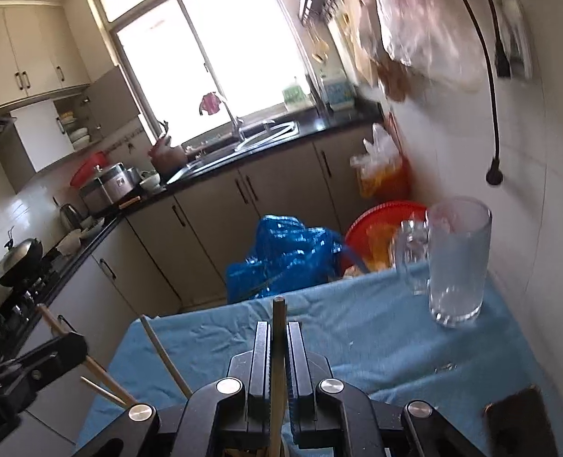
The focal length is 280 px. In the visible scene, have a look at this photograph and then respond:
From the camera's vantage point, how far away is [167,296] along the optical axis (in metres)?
1.645

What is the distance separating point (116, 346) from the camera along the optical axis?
1094mm

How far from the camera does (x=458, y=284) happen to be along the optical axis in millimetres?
285

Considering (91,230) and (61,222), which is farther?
(61,222)

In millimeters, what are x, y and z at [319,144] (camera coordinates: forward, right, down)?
(1234, 170, -379)

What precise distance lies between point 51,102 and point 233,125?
4.053 ft

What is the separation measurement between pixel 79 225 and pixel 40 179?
0.457 meters

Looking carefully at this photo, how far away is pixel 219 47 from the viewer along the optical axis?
61.06 inches

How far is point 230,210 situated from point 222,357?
3.478 ft

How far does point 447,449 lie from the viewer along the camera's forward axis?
0.046 metres

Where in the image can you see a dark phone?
(523,441)

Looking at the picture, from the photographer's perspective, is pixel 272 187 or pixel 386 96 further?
pixel 272 187

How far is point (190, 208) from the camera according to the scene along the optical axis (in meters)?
1.412

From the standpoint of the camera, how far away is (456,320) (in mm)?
311

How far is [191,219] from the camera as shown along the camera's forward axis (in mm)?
1444

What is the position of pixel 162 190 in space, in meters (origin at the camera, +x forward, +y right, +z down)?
(1.393, -0.624, -0.213)

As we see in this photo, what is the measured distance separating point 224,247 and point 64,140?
1253mm

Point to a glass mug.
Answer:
(456, 270)

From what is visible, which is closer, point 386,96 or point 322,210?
point 386,96
